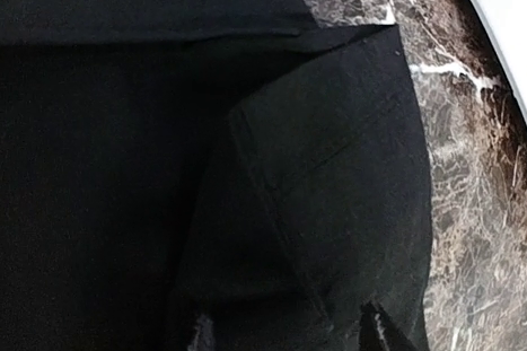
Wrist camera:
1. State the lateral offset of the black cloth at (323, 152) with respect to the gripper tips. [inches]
0.4 inches to the right
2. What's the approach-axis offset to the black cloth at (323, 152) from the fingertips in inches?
1.4 inches
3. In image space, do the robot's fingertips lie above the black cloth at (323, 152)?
no
